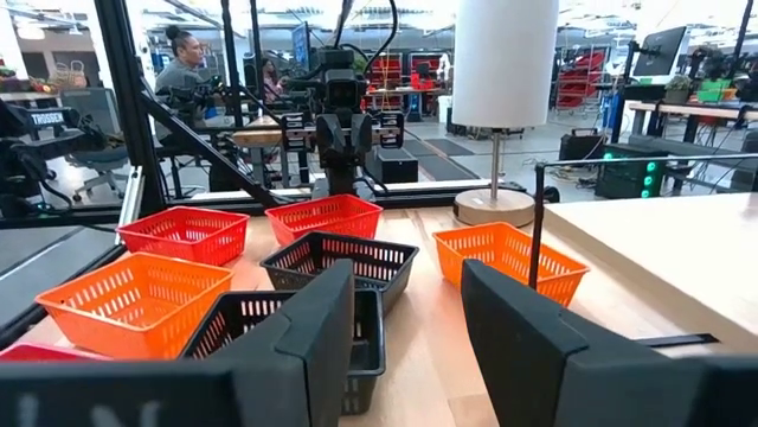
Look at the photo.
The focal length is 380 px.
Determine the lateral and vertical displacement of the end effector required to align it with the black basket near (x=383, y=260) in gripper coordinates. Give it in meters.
0.004 m to the left / 0.186 m down
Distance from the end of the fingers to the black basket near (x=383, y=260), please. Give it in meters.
0.414 m
